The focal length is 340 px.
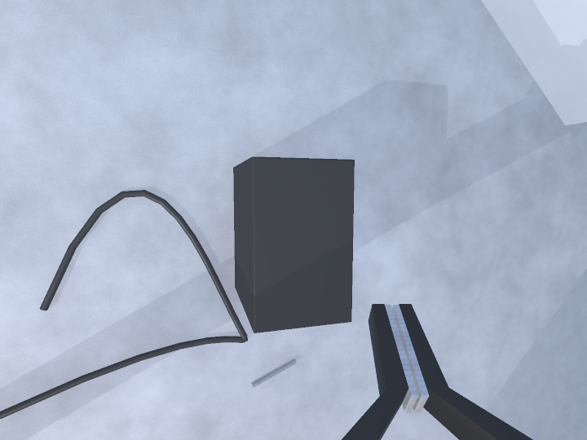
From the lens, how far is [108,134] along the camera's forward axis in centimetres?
24.9

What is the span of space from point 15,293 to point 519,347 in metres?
0.48

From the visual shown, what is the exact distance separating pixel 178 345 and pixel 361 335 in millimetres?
165

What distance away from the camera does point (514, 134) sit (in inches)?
13.90

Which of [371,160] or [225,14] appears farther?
[371,160]

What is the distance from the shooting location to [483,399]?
0.37 m

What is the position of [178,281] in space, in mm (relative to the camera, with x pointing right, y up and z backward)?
(-92, -49, -272)

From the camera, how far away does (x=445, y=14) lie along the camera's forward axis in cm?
31.8

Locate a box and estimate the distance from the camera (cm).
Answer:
(293, 241), 19.4 cm

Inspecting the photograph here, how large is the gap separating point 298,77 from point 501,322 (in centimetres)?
33.2

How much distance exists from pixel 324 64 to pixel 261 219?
0.566ft

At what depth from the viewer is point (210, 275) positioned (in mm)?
274

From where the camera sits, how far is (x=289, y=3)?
0.28 m

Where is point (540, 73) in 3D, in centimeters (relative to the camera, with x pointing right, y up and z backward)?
(41.8, 24.7, -57.3)

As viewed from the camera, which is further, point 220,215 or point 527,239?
point 527,239

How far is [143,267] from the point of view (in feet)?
0.86

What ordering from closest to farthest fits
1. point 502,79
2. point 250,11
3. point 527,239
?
point 250,11, point 502,79, point 527,239

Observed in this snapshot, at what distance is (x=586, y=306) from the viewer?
1.43 metres
